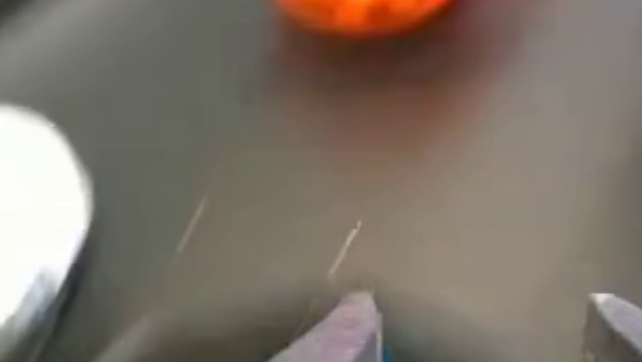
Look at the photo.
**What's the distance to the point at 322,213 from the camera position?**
38.5 cm, roughly.

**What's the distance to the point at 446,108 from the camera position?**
41.0 cm, roughly.

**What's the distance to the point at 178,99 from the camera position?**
43.0 cm, roughly.

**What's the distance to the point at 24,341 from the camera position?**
36.7 cm, roughly.

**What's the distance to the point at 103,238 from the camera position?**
38.9 cm, roughly.

